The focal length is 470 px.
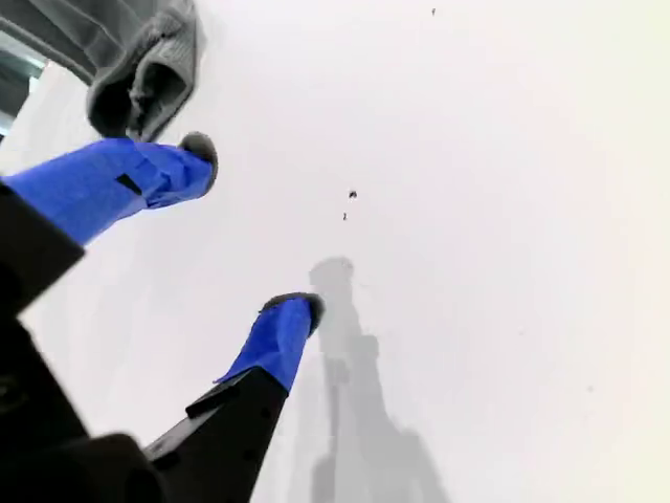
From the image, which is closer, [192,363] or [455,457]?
[455,457]

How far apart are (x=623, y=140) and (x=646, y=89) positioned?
0.014 meters

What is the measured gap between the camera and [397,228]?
0.152m

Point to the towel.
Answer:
(141, 64)

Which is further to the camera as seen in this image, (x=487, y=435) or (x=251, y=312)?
(x=251, y=312)

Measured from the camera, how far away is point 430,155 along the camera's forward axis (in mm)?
151

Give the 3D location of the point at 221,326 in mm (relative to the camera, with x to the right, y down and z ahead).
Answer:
(-47, 31, 191)

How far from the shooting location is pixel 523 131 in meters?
0.134

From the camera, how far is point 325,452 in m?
0.148

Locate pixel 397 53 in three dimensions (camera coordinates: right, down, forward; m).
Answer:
(0.021, -0.071, 0.171)

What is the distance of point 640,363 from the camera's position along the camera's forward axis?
0.337 feet

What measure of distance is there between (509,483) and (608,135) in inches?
3.49

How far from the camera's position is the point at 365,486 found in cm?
13.6

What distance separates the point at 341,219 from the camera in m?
0.168

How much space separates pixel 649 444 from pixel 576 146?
72 mm

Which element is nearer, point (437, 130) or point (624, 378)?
point (624, 378)

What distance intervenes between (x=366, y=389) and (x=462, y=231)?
0.055 metres

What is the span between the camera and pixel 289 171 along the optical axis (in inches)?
7.57
